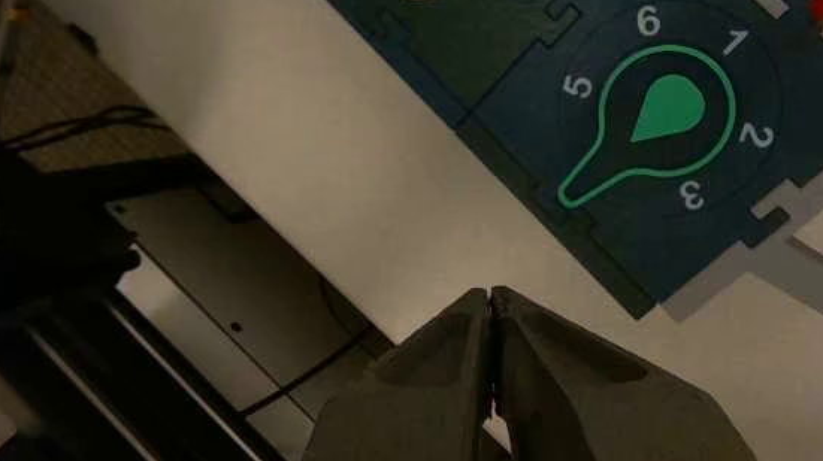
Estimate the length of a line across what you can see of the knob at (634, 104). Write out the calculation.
Physical size ≈ 3.9 cm
Opposite edges: (622, 61), (655, 176)
Size in pixels = sqrt((655 - 622)^2 + (176 - 61)^2) = 120 px
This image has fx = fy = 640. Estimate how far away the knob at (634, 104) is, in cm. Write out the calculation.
Depth = focal length * physical size / size in pixels = 640 * 3.9 / 120 = 20.8 cm
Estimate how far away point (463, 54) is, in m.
0.240
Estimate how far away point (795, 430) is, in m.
0.304
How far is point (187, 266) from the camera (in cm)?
52.7
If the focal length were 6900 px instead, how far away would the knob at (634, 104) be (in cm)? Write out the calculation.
Depth = focal length * physical size / size in pixels = 6900 * 3.9 / 120 = 224.2 cm
